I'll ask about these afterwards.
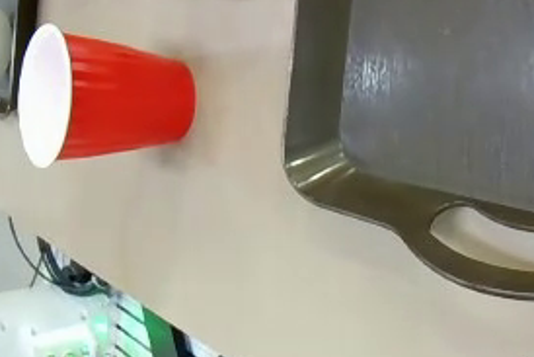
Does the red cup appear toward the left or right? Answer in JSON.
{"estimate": "left"}
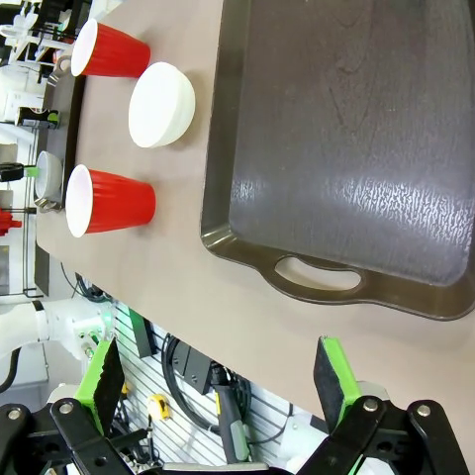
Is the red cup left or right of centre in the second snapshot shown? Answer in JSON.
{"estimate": "left"}
